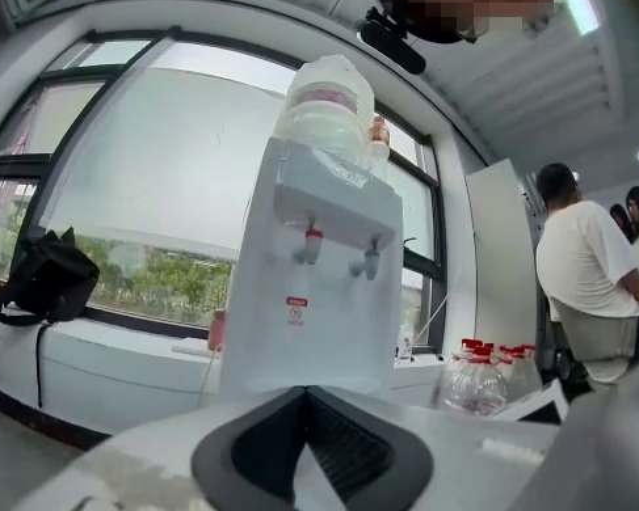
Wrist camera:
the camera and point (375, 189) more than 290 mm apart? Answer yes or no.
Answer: yes
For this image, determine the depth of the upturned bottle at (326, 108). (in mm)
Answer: around 433 mm
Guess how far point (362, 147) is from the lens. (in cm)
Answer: around 44.8 cm
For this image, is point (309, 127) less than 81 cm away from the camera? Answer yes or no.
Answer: yes
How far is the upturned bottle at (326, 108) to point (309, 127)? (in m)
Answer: around 0.089 m
